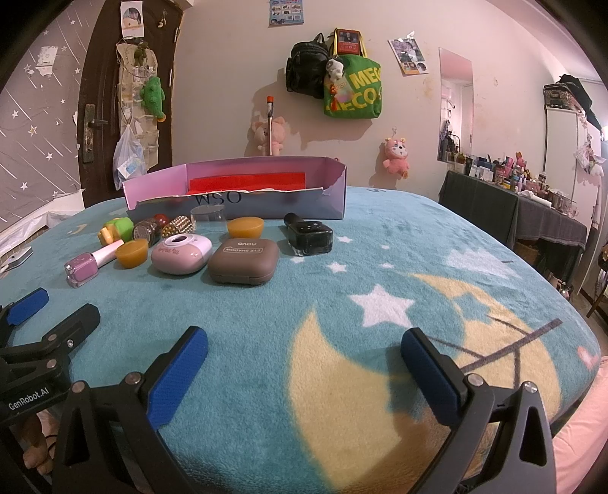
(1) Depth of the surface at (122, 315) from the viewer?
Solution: approx. 12 centimetres
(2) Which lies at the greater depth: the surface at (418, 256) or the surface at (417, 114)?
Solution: the surface at (417, 114)
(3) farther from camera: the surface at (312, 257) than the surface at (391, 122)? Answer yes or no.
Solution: no
